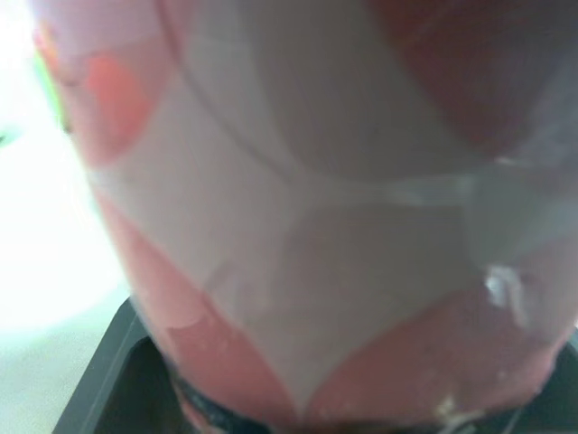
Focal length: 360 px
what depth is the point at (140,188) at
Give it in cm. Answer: Roughly 9 cm from the viewpoint.
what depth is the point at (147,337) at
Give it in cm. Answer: Roughly 7 cm from the viewpoint.
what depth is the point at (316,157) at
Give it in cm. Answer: Roughly 9 cm from the viewpoint.
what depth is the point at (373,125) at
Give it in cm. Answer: Roughly 10 cm from the viewpoint.
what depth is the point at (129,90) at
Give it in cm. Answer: Roughly 9 cm from the viewpoint.
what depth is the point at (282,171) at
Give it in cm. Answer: Roughly 9 cm from the viewpoint.
